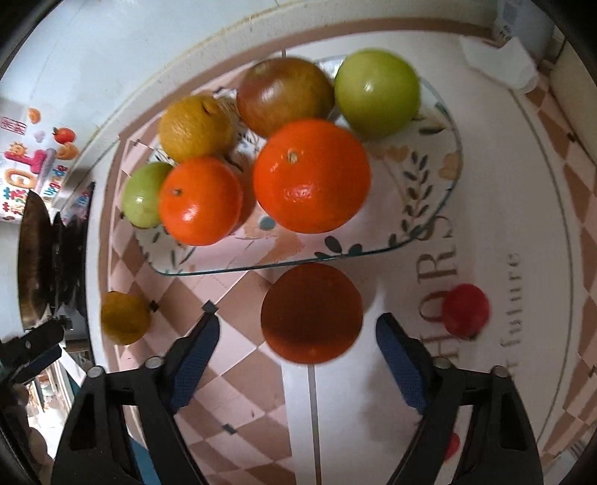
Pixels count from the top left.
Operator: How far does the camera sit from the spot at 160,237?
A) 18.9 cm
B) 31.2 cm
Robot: A)
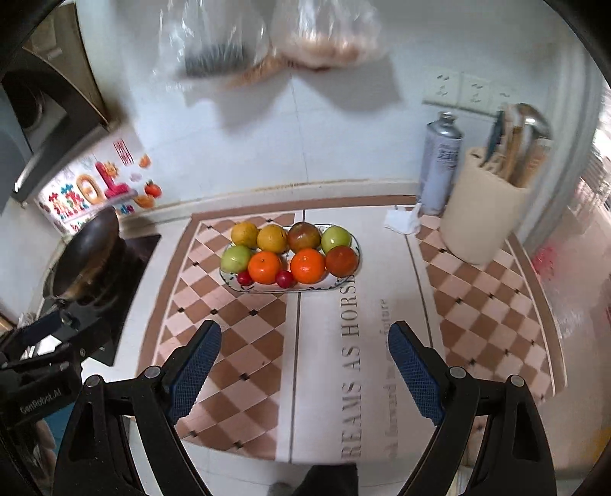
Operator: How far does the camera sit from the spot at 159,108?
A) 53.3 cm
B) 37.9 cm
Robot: B)
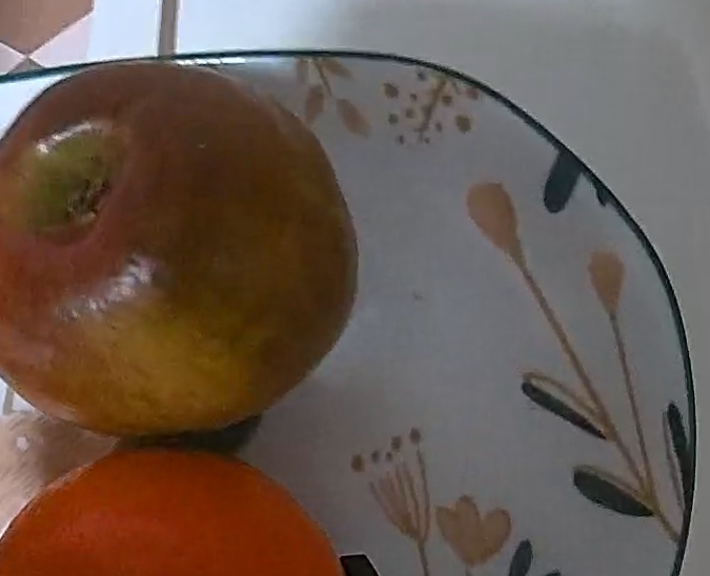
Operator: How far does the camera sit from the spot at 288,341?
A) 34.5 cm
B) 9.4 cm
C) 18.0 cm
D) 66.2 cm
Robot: B)
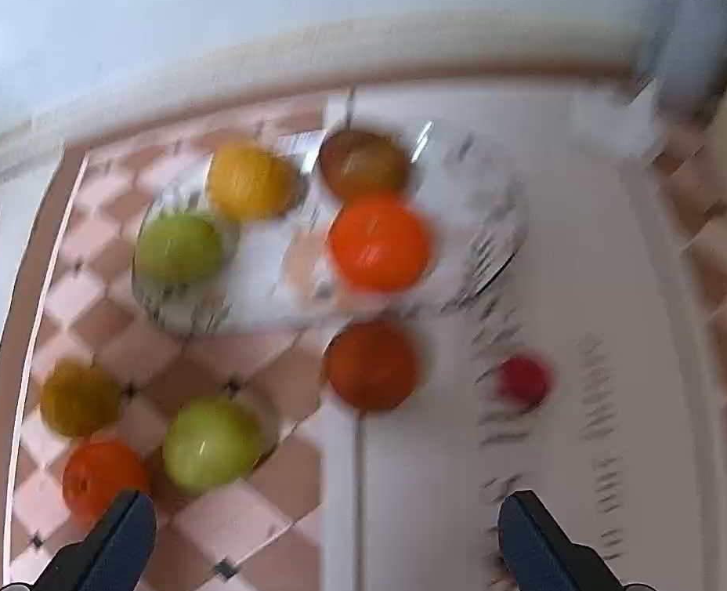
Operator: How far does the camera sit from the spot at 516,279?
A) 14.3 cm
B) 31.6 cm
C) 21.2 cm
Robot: B)
